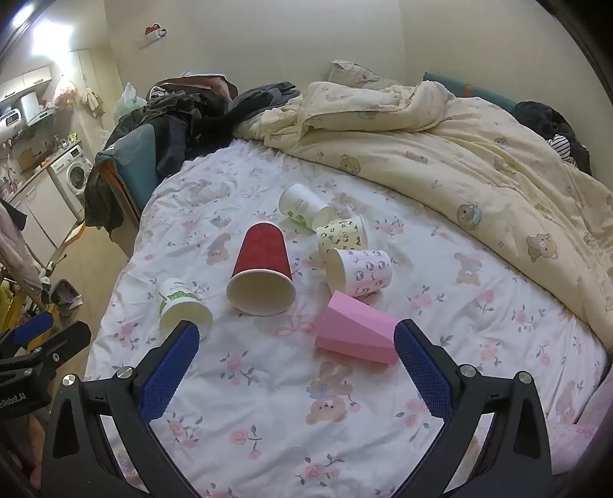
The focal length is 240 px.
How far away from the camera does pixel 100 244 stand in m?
1.387

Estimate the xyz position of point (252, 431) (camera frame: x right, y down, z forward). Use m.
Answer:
(-0.048, 0.191, 0.199)

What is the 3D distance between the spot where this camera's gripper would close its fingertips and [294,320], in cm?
17.5

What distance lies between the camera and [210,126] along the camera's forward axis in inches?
33.57

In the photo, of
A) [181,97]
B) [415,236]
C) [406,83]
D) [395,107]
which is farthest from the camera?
[406,83]

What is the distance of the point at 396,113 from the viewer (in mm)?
458

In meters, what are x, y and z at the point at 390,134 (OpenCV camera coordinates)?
(0.233, -0.301, 0.501)

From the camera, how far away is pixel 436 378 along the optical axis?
0.212ft

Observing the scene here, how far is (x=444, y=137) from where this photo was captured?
0.504m

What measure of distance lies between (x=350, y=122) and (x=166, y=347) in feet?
1.861

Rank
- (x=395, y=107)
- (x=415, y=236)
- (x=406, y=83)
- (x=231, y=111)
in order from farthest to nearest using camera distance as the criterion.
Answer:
(x=406, y=83) > (x=231, y=111) > (x=395, y=107) > (x=415, y=236)

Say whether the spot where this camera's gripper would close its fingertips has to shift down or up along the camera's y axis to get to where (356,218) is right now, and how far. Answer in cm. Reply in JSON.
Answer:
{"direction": "up", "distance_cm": 8.9}

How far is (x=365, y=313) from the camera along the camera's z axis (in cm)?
23.4

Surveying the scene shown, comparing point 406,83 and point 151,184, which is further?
point 406,83

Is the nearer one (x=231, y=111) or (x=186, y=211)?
(x=186, y=211)

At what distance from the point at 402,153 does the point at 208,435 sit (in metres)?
0.590

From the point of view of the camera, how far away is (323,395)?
0.225 metres

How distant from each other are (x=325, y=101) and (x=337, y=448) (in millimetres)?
661

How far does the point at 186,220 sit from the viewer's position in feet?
1.629

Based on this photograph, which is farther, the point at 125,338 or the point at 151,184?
the point at 151,184

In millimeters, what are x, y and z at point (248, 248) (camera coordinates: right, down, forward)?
(-64, -8, 307)

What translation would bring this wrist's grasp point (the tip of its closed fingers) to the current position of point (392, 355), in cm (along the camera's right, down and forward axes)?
(9.9, 6.9, 8.9)

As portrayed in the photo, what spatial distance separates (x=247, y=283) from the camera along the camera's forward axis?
28.0 cm

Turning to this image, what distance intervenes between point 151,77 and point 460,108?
1788mm

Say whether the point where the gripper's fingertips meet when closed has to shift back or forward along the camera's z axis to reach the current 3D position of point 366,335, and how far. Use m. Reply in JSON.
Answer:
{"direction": "forward", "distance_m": 0.093}

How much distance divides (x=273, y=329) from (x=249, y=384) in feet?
0.261

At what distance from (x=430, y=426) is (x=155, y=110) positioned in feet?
3.608
